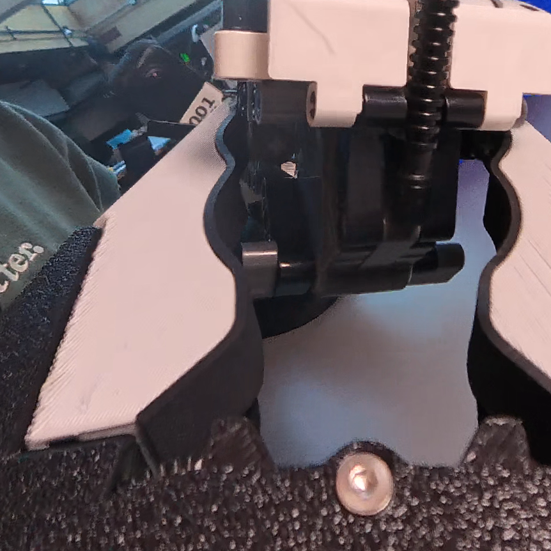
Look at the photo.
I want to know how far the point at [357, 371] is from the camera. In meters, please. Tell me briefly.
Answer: Looks like 0.350 m.
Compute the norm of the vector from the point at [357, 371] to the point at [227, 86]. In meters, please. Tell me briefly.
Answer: ~0.222 m
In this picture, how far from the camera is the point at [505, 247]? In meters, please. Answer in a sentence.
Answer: It's 0.084 m away.
